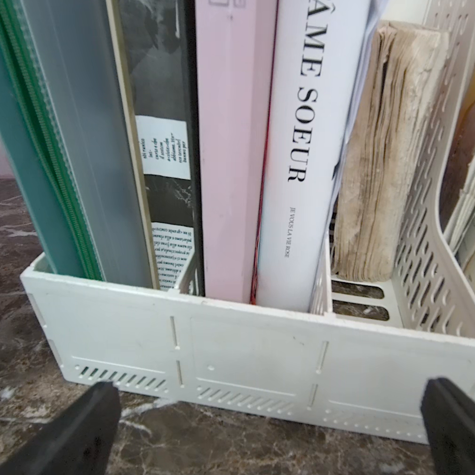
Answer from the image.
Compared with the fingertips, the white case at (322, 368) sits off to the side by 2.9 centimeters to the right.
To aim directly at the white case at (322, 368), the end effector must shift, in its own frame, down.
